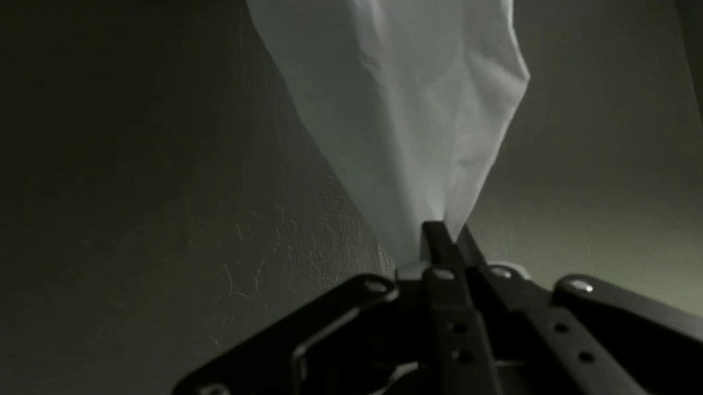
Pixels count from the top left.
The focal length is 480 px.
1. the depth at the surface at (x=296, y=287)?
Approx. 47.0 centimeters.
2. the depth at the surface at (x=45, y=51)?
Approx. 43.1 centimeters.
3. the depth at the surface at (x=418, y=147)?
Approx. 17.8 centimeters.
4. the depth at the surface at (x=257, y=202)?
Approx. 47.2 centimeters.
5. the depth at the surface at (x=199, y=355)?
Approx. 42.4 centimeters.
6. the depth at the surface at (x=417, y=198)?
Approx. 17.3 centimeters.
